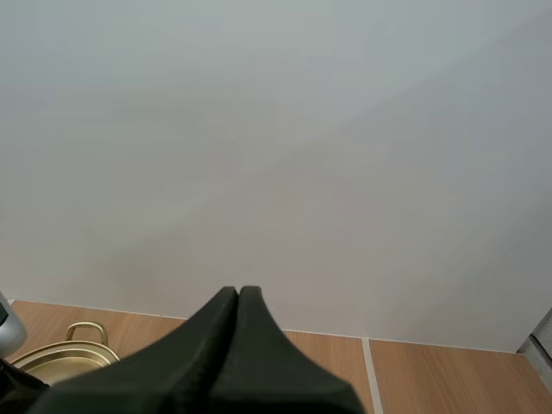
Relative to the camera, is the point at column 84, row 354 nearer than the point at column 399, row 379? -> yes
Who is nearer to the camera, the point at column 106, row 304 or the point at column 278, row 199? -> Should be the point at column 278, row 199.
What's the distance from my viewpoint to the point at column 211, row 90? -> Estimated at 14.0 inches.
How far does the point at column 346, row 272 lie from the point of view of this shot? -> The depth is 19.1 inches.
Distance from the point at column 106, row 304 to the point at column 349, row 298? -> Best guess: 16.0 inches.
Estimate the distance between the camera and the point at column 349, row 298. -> Estimated at 20.3 inches.
